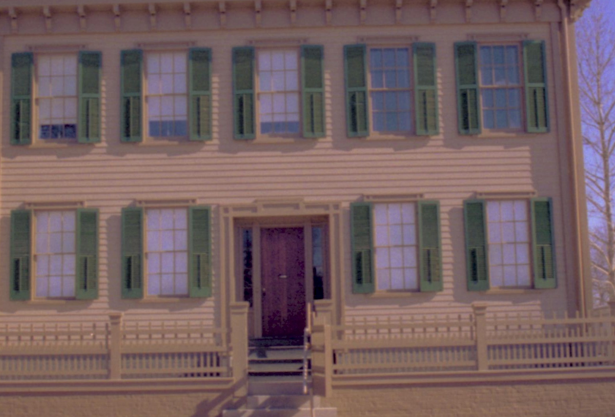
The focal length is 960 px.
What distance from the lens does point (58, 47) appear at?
1693 centimetres

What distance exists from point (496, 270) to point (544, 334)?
2380mm

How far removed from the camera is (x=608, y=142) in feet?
88.7

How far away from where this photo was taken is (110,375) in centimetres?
1397

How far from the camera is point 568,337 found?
14056 mm

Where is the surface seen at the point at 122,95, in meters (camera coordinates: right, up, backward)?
(-3.20, 1.96, -16.74)

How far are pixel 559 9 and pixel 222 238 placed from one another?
710cm

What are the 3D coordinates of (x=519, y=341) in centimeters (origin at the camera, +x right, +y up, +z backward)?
(308, -193, -1394)

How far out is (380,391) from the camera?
45.3ft

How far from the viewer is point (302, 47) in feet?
55.2

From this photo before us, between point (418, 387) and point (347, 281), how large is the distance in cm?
298

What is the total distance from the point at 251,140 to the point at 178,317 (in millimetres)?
3293

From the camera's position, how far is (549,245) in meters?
16.2

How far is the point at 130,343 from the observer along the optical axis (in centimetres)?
1404

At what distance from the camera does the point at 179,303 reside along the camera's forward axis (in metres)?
16.3

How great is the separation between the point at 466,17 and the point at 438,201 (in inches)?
130

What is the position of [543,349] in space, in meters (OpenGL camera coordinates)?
(3.46, -2.07, -14.06)

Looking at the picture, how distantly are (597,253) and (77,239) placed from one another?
1749 centimetres
